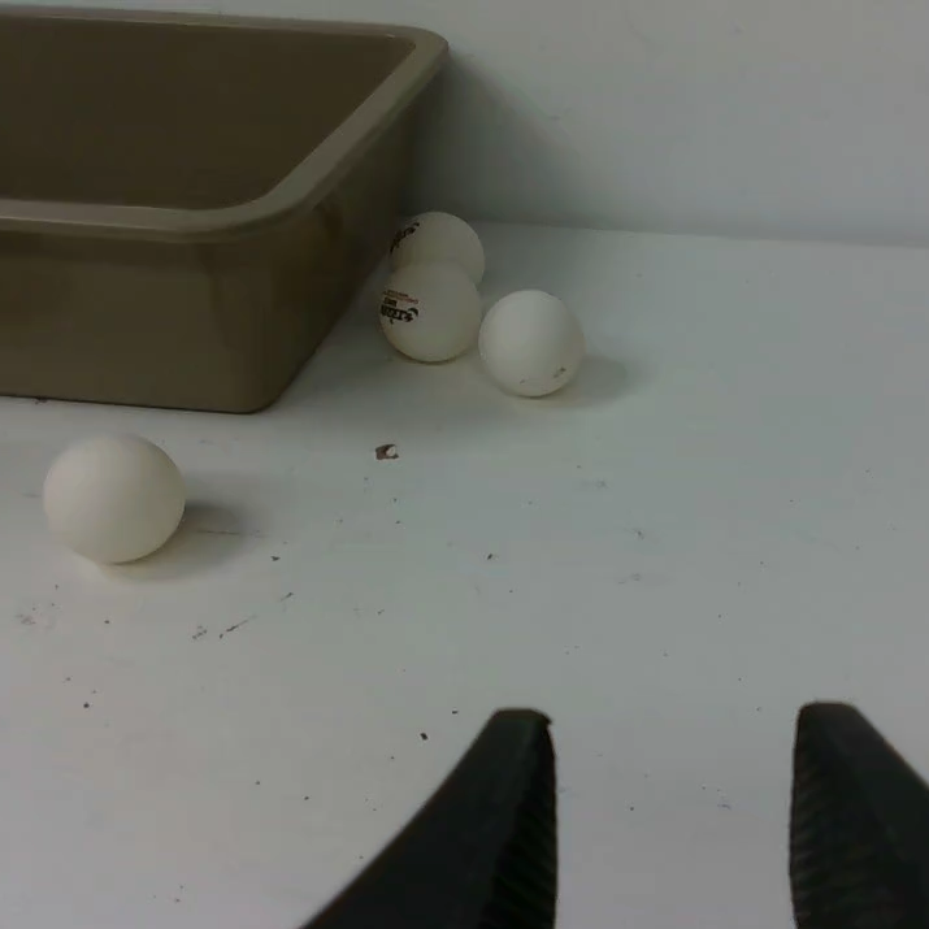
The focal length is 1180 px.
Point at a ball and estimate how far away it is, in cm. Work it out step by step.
Location: (113, 491)
Edges: (114, 435), (114, 563)
Span in the image = 563 - 435 = 128 px
True span ≈ 3.8 cm
Depth = focal length · true span / span in the image = 1180 · 3.8 / 128 = 35.0 cm
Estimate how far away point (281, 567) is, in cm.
37.0
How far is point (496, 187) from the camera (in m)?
0.58
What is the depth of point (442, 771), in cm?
30.5
